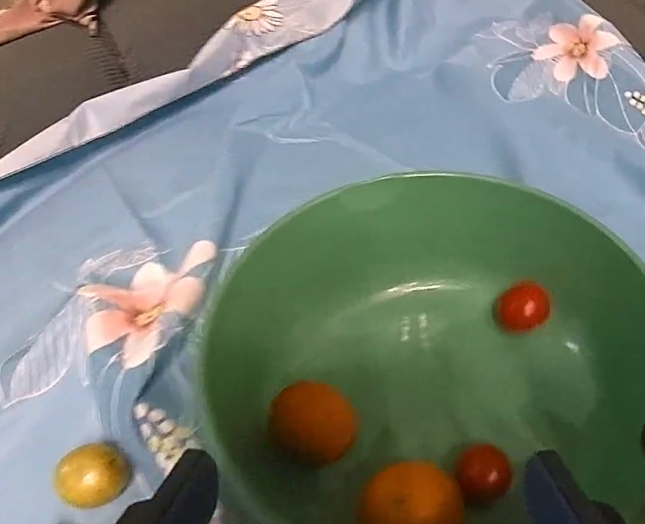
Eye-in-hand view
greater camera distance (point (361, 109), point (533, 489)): Point (361, 109).
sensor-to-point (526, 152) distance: 40.8 cm.
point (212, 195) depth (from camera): 35.1 cm.
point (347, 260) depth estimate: 25.7 cm.
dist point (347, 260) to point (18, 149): 42.2 cm.
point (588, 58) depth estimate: 45.5 cm.
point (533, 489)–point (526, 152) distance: 38.7 cm.
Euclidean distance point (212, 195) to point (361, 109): 21.3 cm.
